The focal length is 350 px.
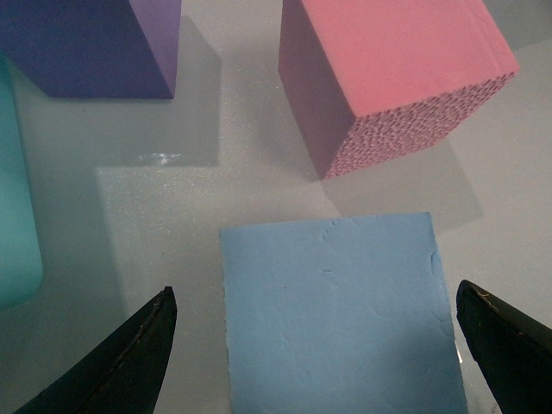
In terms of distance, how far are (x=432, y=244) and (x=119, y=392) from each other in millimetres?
84

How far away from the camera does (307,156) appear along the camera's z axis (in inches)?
6.67

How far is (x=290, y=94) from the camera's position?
6.53 inches

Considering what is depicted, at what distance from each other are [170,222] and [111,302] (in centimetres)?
4.2

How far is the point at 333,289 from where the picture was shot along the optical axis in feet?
0.295

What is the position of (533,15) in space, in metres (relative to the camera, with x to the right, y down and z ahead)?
(0.149, -0.114, 0.198)

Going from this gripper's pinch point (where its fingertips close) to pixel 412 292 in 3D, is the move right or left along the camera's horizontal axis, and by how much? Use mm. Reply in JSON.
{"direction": "right", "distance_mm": 27}

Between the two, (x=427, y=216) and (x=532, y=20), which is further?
(x=532, y=20)

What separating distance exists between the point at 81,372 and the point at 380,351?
0.068 m

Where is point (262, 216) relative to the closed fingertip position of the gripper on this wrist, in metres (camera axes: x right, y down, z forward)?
(-0.015, -0.019, 0.060)

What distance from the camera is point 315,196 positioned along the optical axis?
0.165m

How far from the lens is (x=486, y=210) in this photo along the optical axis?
0.553 ft

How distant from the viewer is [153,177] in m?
0.163

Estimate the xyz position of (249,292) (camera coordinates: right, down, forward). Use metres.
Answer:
(-0.007, 0.021, 0.089)

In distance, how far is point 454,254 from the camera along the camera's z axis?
16.2cm

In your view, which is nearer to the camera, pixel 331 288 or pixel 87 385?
pixel 87 385

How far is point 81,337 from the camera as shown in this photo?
144 millimetres

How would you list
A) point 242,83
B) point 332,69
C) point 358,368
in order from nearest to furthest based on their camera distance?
point 358,368 < point 332,69 < point 242,83

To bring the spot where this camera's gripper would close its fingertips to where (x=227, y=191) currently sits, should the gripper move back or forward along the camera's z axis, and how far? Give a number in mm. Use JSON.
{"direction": "forward", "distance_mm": 62}

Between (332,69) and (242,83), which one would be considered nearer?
(332,69)

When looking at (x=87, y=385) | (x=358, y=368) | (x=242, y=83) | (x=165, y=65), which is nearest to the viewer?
(x=87, y=385)

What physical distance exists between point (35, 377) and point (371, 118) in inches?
6.44

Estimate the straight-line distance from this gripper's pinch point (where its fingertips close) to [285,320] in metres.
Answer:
0.017

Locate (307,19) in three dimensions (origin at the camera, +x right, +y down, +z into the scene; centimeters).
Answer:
(1.0, -6.3, 11.3)

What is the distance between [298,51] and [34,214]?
5.35 inches

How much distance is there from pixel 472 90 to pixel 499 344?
0.078 m

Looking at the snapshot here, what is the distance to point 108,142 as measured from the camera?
0.542ft
